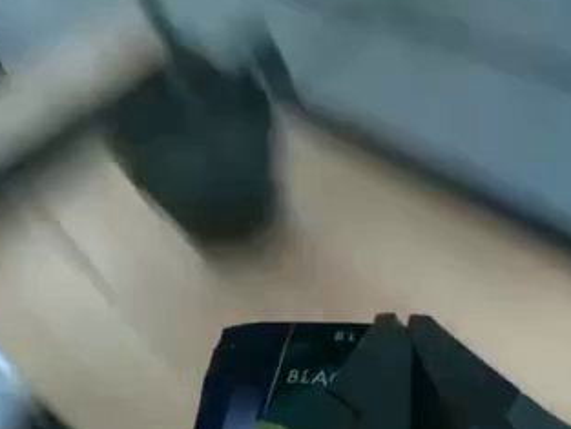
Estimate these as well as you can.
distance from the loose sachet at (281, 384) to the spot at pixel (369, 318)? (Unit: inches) Roughly 12 in.
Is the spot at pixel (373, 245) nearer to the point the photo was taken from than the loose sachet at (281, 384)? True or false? False.
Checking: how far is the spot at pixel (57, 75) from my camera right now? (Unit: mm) Roughly 689 mm.
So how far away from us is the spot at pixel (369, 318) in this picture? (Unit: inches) Roughly 16 in.
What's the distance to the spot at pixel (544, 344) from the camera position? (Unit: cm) Roughly 37 cm.
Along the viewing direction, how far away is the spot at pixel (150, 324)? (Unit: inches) Roughly 18 in.
